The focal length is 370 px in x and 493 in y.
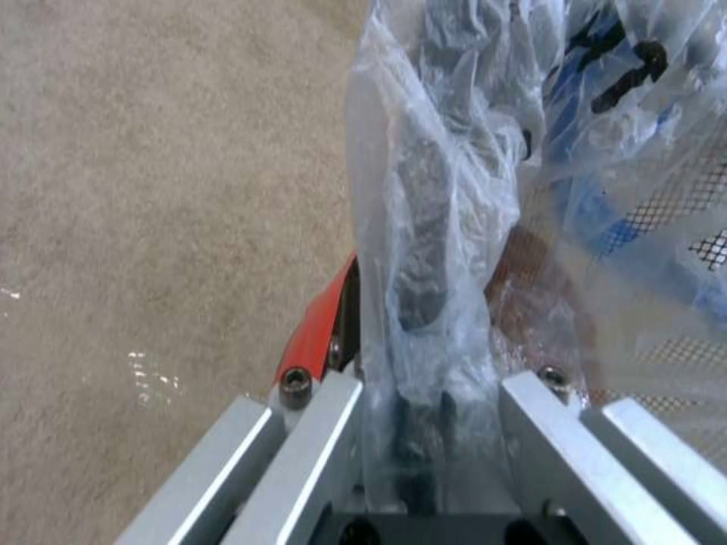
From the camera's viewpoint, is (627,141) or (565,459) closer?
(565,459)

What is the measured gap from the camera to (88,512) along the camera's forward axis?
319mm

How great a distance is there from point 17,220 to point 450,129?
18.75 inches

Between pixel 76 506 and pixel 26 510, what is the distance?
0.112 feet

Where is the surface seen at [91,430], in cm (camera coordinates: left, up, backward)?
(25.3, -11.2, -34.1)

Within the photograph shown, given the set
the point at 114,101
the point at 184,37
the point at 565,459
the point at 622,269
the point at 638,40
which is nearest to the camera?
the point at 565,459

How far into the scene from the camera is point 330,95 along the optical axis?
2.181 feet

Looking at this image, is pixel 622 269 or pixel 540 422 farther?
pixel 622 269

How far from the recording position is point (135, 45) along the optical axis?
0.535m

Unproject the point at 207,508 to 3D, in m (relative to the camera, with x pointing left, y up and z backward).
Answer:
(0.026, -0.030, -0.062)

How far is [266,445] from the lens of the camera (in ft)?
0.266

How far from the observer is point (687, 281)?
174 mm

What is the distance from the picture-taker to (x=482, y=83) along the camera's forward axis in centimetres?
10.4

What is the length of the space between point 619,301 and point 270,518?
0.200 meters

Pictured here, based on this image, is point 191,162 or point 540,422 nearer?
point 540,422

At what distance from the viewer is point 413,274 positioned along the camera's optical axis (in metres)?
0.094

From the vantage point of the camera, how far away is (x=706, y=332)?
0.578 ft

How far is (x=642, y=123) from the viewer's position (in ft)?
0.487

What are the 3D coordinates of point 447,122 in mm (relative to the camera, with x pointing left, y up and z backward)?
(-23, 30, -100)

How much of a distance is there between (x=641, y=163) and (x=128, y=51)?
0.618m

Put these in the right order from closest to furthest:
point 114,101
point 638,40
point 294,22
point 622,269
1. point 638,40
2. point 622,269
3. point 114,101
4. point 294,22

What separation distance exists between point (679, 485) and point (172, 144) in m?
0.556

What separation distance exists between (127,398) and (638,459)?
1.358ft
